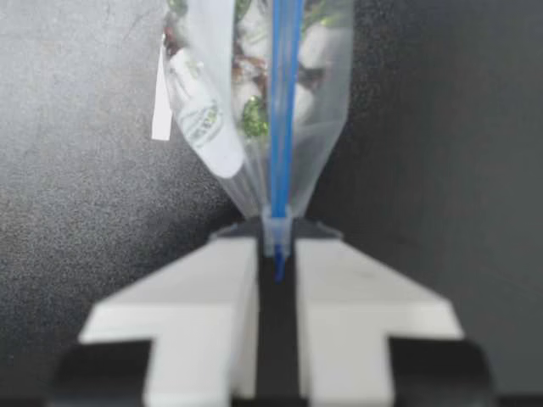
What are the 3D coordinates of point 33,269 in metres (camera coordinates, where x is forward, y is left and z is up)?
(0.286, 0.124, -0.031)

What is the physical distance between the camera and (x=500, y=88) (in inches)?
11.70

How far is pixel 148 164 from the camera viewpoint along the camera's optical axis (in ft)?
0.916

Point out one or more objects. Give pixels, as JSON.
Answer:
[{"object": "slider", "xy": [277, 231]}]

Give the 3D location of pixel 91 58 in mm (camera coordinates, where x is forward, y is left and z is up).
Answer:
(262, 86, 75)

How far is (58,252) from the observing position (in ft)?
0.935

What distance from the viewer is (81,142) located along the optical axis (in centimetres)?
27.2

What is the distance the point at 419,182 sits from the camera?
0.999 feet

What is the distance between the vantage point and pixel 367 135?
29.3 centimetres

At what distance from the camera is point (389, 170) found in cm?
30.0

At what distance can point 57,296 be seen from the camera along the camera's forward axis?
0.955 feet

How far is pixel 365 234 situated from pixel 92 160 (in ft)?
0.504

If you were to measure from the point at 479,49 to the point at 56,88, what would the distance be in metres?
0.220

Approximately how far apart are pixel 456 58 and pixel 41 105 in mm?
216

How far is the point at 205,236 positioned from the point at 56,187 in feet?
0.264
